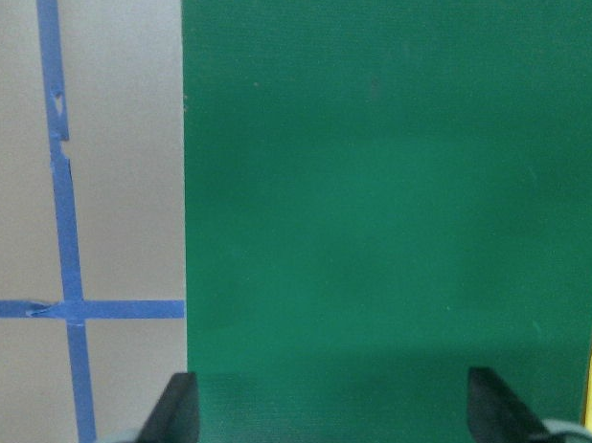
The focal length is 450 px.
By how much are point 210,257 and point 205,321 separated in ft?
0.08

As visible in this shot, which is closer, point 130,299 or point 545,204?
point 545,204

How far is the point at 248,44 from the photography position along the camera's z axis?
5.78 inches

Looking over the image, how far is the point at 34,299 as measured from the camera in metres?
0.23

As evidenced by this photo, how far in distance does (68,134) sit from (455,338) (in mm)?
201

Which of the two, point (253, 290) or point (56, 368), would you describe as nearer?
point (253, 290)

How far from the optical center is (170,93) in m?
0.22

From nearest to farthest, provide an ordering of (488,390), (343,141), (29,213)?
1. (488,390)
2. (343,141)
3. (29,213)

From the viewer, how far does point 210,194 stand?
0.506ft

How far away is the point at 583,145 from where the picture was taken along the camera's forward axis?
151 mm

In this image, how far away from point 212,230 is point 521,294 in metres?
0.11

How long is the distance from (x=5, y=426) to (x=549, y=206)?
11.53 inches

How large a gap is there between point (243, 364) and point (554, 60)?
0.492ft

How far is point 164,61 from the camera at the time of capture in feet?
0.71

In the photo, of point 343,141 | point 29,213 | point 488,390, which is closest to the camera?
point 488,390

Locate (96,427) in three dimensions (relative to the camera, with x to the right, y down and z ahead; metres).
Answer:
(-0.111, 0.114, 0.247)

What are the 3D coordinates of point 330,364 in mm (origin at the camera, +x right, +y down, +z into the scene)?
(12, 52, 164)

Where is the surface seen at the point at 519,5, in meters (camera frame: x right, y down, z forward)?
(0.073, -0.071, 0.145)

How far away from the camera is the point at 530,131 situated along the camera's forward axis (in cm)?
15.1

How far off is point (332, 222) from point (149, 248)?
0.12 meters

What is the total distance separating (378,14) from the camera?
145 millimetres

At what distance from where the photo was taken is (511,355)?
163 millimetres

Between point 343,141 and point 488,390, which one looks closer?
point 488,390
